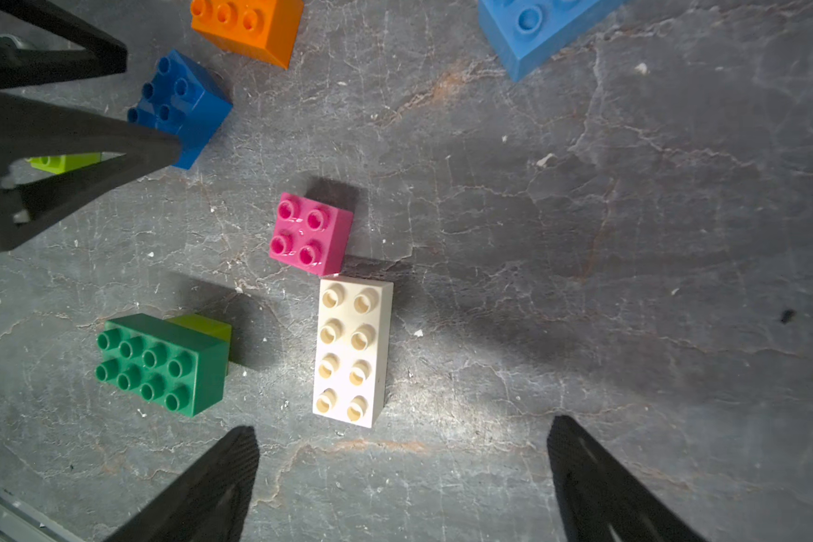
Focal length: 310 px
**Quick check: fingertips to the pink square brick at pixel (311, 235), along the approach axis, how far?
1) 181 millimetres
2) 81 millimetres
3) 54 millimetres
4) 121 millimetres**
2) 81 millimetres

